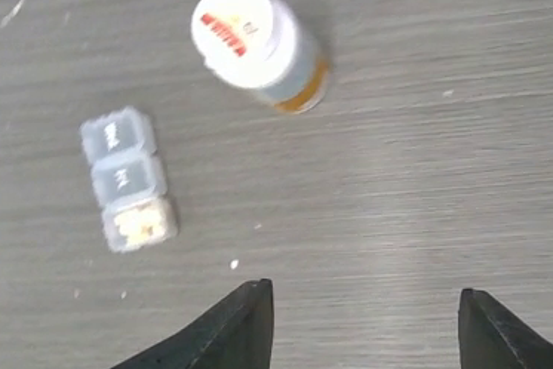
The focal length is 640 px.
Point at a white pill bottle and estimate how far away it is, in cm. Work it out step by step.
Pixel: (261, 54)
Opposite edges: (239, 88), (284, 5)
Apparent size = sqrt((284 - 239)^2 + (88 - 5)^2) = 94 px
True size: about 4.9 cm
Distance = focal length * true size / apparent size = 640 * 4.9 / 94 = 33.4 cm
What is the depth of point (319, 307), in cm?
40.8
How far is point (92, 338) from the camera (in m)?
0.432
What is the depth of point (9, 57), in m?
0.446
